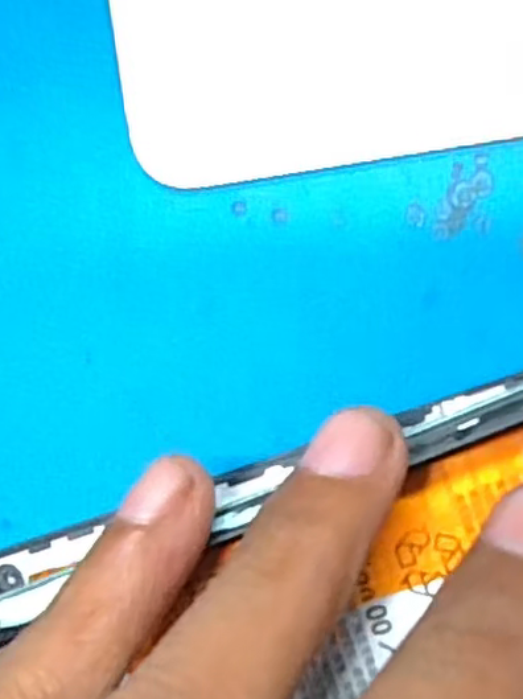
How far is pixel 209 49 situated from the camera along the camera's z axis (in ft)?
0.379

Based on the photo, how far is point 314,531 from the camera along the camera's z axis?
0.256 ft

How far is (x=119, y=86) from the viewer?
0.116 meters

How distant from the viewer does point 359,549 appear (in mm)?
80

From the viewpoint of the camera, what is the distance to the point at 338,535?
0.259ft

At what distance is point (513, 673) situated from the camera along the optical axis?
62mm

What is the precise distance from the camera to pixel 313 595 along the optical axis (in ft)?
0.245
